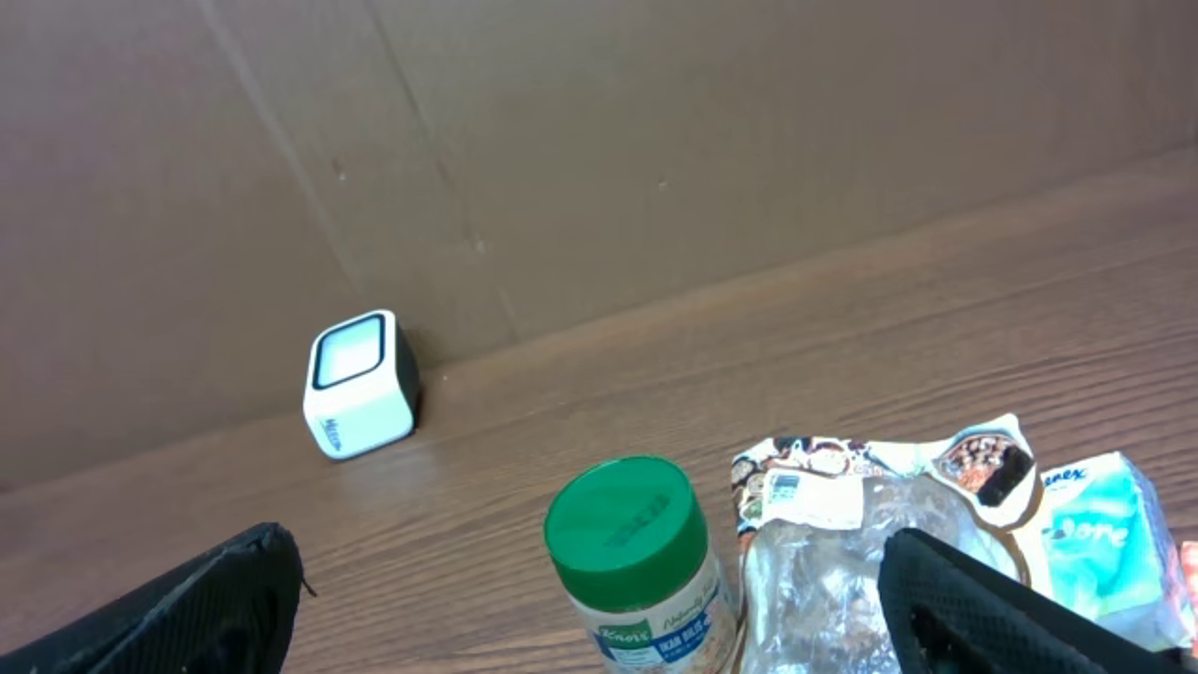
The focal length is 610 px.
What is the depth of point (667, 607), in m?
0.232
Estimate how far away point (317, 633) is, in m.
0.367
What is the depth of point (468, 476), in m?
0.461
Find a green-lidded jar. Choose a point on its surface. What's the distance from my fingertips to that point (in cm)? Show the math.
Where the fingertips would meet: at (592, 557), depth ≈ 9.5 cm
Green-lidded jar: at (626, 525), depth ≈ 24.1 cm
Forward = object depth - fingertip depth = 24.1 - 9.5 = 14.6 cm
Right of the fingertips ≈ 1.3 cm
Down from the fingertips ≈ 4.1 cm
Distance = sqrt(forward^2 + right^2 + down^2) = sqrt(14.6^2 + 1.3^2 + 4.1^2) = 15.2 cm
